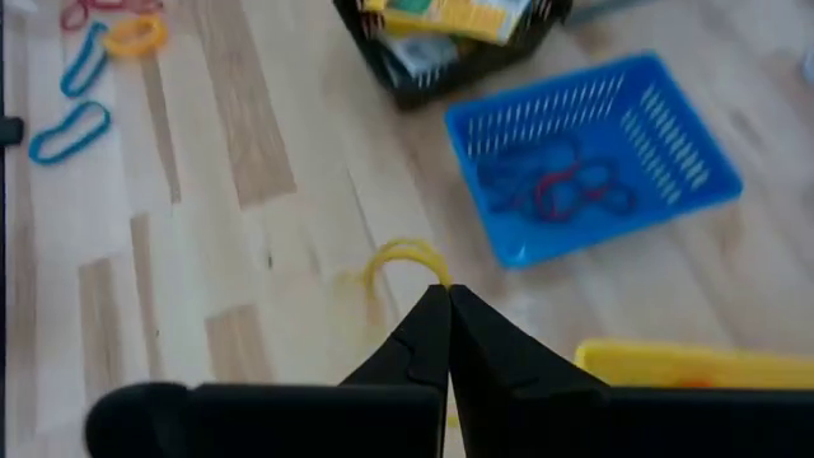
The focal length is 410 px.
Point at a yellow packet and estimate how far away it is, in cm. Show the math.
Location: (481, 19)
Edges: (384, 22), (517, 22)
Apparent size = 517 - 384 = 133 px
Physical size ≈ 9.9 cm
Depth = focal length · physical size / apparent size = 410 · 9.9 / 133 = 30.5 cm
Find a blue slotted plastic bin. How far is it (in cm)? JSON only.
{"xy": [614, 106], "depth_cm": 31.3}
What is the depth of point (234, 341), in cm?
28.6
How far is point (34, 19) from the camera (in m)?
0.406
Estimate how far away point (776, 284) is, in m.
0.276
